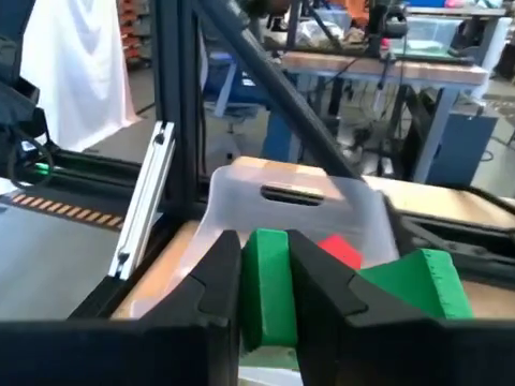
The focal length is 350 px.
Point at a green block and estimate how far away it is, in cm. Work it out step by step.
Pixel: (267, 299)
Edge pixels: (260, 229), (270, 346)
Apparent size = sqrt((270 - 260)**2 + (346 - 229)**2) = 117 px
Physical size ~ 3.0 cm
Distance = focal length * physical size / apparent size = 350 * 3.0 / 117 = 9.0 cm
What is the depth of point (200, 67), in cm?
31.7
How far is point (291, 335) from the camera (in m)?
0.080
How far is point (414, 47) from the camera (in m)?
1.495
